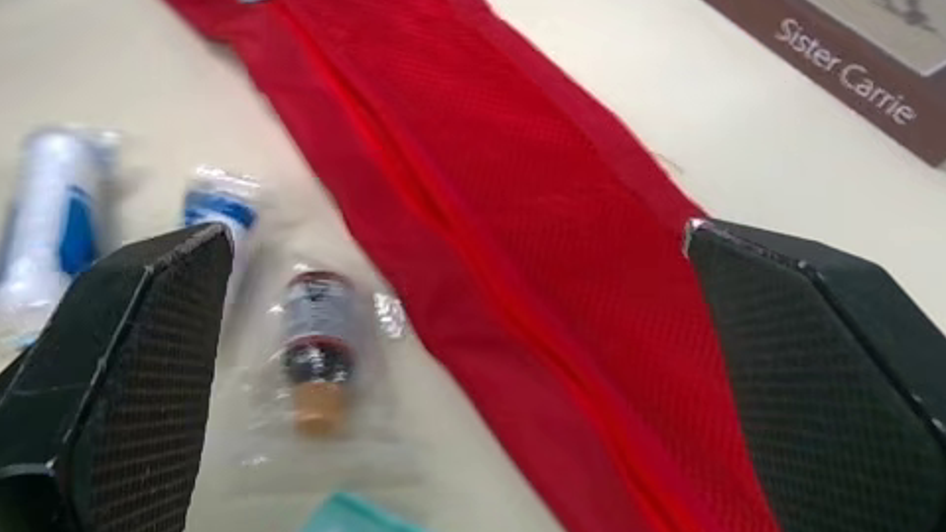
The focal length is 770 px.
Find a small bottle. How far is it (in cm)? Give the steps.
Pixel: (320, 308)
Edge pixels: (319, 270), (319, 436)
Apparent size = 436 − 270 = 166 px
True size ≈ 6.5 cm
Depth = focal length × true size / apparent size = 770 × 6.5 / 166 = 30.2 cm
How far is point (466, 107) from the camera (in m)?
0.410
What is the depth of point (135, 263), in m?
0.080
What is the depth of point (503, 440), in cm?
28.9
